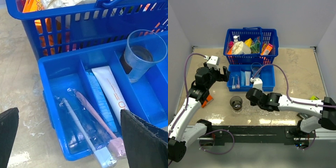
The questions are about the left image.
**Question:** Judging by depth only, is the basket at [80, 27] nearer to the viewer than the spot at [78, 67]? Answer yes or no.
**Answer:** yes

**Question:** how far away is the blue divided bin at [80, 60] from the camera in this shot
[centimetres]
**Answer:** Depth: 38.7 centimetres.

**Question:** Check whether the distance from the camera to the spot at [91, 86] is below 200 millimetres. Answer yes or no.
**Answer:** no

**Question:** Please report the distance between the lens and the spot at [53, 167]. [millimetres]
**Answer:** 344 millimetres.

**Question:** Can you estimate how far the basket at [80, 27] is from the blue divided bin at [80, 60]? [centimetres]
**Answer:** Close to 8.3 centimetres.

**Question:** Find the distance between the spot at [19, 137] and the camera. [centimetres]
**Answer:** Roughly 36.0 centimetres from the viewpoint.

